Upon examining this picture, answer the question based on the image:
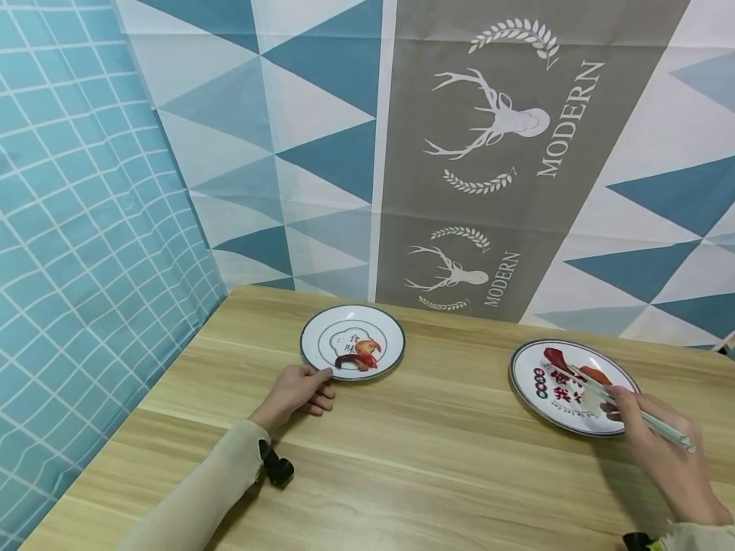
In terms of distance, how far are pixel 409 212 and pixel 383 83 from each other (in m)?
0.22

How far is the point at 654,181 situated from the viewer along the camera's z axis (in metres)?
0.49

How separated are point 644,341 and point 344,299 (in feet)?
1.93

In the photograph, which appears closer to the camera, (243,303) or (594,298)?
(594,298)

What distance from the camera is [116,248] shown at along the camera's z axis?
0.54 metres

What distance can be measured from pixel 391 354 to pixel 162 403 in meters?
0.40

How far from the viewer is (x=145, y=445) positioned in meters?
0.52

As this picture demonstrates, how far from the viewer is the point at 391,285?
2.444ft

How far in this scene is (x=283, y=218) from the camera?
26.60 inches

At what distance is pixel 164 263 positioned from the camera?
636mm

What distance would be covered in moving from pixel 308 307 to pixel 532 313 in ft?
1.49

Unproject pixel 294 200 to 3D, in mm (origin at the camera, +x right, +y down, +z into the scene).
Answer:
(-132, -150, 635)

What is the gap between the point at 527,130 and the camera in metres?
0.48

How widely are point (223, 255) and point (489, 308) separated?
0.57 metres

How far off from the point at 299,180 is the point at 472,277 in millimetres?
373

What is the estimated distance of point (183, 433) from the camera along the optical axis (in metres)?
0.53

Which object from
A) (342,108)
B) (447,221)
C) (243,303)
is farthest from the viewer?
(243,303)

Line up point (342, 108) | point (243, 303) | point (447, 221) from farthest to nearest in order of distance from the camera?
point (243, 303)
point (447, 221)
point (342, 108)

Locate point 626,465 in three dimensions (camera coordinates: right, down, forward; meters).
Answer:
(0.363, 0.298, 0.519)

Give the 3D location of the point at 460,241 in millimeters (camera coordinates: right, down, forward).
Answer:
(161, -66, 627)

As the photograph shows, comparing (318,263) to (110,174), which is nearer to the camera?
(110,174)

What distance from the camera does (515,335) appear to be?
28.17 inches

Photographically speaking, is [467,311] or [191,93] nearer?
[191,93]
